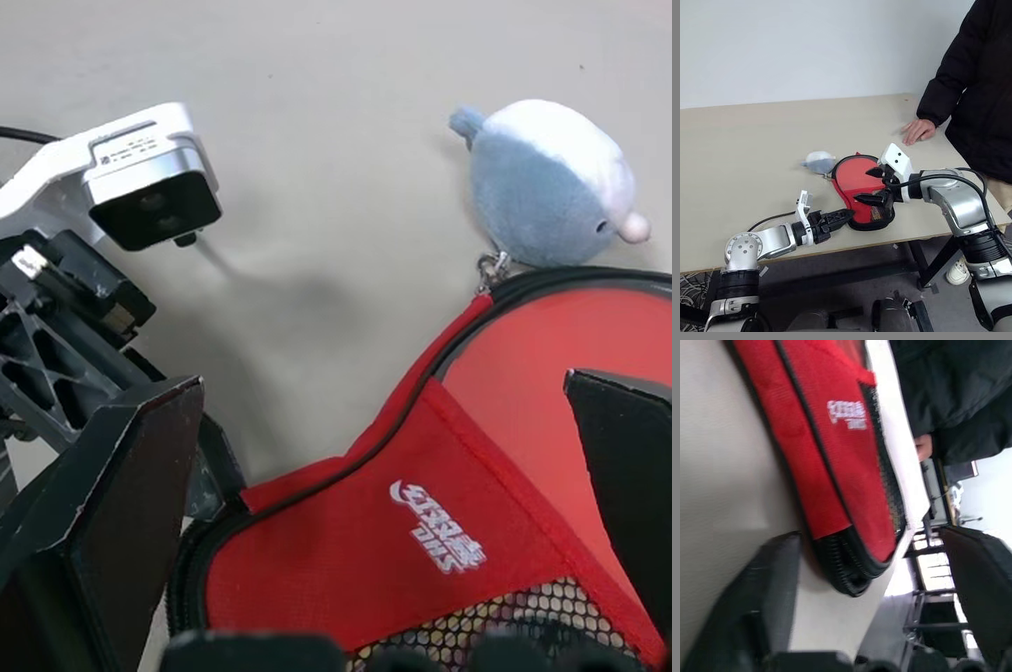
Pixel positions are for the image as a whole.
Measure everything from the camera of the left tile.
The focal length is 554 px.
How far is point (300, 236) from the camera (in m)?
0.267
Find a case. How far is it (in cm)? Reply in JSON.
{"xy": [496, 519], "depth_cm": 18.4}
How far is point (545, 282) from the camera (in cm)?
23.7
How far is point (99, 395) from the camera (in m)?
0.139
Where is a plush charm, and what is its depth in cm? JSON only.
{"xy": [550, 181], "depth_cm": 21.3}
